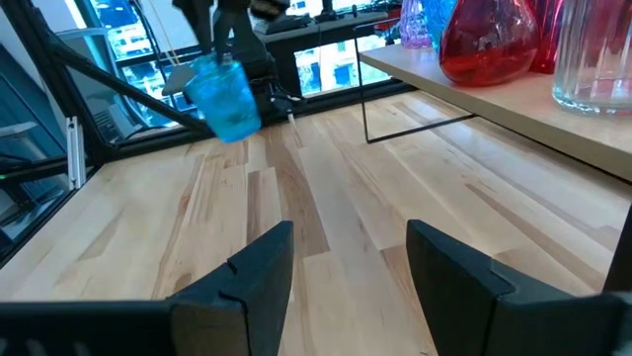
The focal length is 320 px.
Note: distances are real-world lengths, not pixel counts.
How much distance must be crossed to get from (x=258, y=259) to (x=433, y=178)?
1.229 ft

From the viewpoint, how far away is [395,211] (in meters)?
0.368

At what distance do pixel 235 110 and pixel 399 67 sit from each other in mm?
187

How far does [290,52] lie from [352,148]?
2.202 feet

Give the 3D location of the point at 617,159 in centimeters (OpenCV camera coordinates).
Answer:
(12.8, -0.8, 13.8)

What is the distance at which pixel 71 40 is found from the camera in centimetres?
143.5

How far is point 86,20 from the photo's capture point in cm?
277.8

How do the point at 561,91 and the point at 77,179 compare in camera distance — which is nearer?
the point at 561,91

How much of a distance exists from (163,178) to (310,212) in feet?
1.049

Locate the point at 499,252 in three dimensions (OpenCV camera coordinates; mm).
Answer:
(159, 67, 288)

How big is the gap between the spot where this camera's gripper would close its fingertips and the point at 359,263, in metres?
0.209

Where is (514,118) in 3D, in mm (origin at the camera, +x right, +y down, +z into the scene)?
(115, -36, 191)

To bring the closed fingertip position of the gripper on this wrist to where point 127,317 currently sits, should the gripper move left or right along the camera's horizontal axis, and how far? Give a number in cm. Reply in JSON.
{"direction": "left", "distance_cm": 3.2}

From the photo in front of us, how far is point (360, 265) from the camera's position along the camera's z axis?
304mm

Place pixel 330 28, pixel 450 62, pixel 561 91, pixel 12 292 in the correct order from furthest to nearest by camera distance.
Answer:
pixel 330 28, pixel 12 292, pixel 450 62, pixel 561 91

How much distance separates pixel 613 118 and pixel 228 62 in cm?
33.8

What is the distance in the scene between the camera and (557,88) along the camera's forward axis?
0.181m

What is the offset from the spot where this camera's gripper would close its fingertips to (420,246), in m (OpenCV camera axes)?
(0.018, 0.001, -0.016)

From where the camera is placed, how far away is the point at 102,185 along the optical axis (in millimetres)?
582

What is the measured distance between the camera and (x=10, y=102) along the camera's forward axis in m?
2.556

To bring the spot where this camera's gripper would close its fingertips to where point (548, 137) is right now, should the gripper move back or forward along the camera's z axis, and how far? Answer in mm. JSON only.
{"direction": "forward", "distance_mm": 61}

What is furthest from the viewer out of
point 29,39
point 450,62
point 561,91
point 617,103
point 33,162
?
point 33,162

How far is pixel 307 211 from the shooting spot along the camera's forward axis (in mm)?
399

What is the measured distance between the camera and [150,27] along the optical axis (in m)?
2.837

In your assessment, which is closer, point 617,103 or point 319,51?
point 617,103

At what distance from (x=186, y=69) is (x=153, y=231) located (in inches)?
39.46

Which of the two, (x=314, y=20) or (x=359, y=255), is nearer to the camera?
(x=359, y=255)
